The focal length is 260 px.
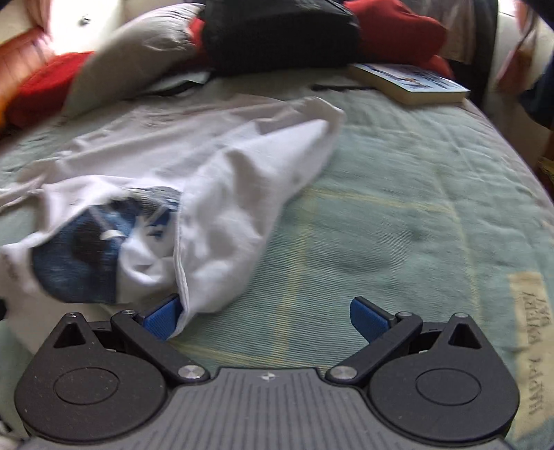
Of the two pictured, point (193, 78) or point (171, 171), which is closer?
point (171, 171)

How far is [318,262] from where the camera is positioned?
0.18 meters

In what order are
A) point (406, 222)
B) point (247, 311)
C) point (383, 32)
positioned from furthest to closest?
point (383, 32) → point (406, 222) → point (247, 311)

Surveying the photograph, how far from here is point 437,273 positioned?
0.17 m

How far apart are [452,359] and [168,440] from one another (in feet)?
0.24

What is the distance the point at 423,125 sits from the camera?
0.32 metres

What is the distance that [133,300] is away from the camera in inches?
4.80

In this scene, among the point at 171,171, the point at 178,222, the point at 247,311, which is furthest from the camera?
the point at 171,171

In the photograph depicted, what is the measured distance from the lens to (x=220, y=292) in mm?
156

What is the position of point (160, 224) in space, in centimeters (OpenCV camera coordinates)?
(-6.3, -0.8, 14.2)

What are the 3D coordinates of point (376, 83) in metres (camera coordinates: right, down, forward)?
(0.214, -0.305, 0.411)

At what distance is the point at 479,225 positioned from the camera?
0.642 ft

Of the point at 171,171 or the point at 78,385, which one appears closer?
the point at 78,385

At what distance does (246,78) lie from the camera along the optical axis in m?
0.46

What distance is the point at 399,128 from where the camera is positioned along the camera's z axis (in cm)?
30.7

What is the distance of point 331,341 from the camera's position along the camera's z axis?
149 millimetres

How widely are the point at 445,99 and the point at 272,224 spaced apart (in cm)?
51.2

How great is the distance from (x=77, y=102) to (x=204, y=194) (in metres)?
0.69

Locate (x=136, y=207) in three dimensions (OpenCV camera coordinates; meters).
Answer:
(-0.080, -0.019, 0.142)

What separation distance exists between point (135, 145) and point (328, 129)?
10.07 inches

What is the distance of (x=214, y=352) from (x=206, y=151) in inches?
8.29

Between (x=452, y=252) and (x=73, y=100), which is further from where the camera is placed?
(x=73, y=100)

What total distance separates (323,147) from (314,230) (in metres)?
0.10
